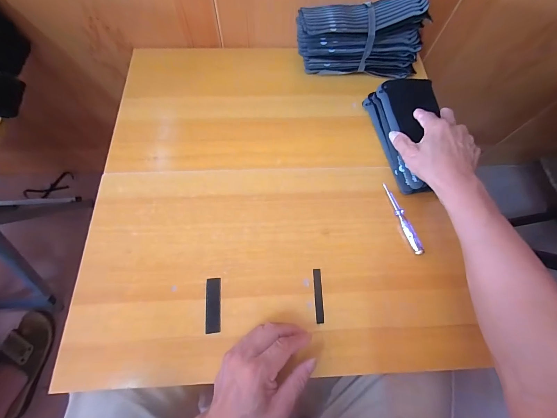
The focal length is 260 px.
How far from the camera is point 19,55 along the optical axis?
490 mm

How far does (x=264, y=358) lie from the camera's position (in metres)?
0.268

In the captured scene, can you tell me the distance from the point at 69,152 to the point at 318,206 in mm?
1017

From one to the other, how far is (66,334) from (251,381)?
0.252 meters

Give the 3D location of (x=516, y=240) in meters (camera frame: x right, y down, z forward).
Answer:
(0.256, 0.034, 0.278)

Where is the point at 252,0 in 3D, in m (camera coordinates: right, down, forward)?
(-0.049, -0.388, 0.479)

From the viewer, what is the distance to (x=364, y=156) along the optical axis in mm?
437

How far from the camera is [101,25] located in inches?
19.48

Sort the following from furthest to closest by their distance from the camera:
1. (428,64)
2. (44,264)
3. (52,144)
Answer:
(52,144) > (44,264) > (428,64)

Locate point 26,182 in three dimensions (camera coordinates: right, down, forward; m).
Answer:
(-0.879, -0.093, 0.899)

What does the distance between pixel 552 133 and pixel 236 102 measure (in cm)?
117.7

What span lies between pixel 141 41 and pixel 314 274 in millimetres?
574

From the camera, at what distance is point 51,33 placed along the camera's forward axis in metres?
0.507

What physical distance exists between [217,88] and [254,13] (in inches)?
6.06

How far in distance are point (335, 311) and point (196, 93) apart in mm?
478

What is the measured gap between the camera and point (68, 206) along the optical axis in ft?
2.730

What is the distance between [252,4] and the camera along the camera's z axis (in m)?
0.484

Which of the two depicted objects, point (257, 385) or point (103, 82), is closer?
point (257, 385)

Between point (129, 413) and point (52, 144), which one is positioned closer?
point (129, 413)

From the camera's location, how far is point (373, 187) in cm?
41.8

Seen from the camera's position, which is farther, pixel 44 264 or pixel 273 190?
pixel 44 264

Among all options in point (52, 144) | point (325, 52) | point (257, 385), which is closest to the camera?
point (257, 385)

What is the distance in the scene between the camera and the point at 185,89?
1.694ft
